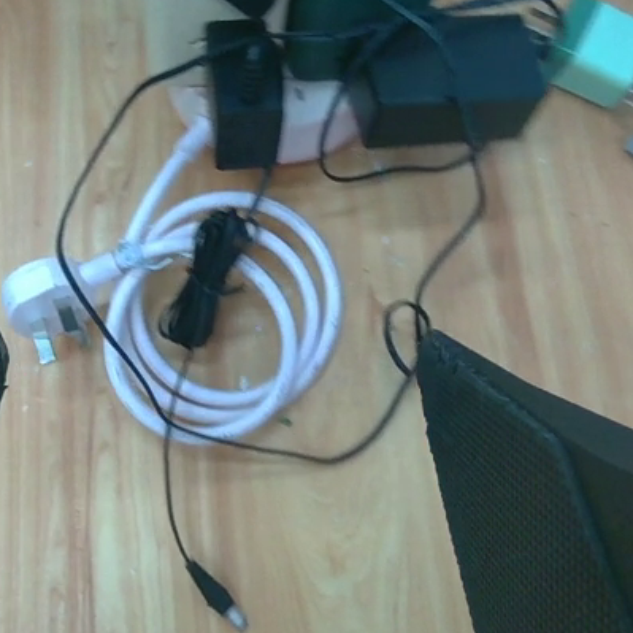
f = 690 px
Which way does the black plug near column 245, row 72 slide in the picture if it's pulled toward the larger black adapter near column 408, row 91, left or right? -> right
Would pushing the black plug near column 245, row 72 to the right, as seen from the camera, move it toward the larger black adapter near column 408, row 91? -> yes
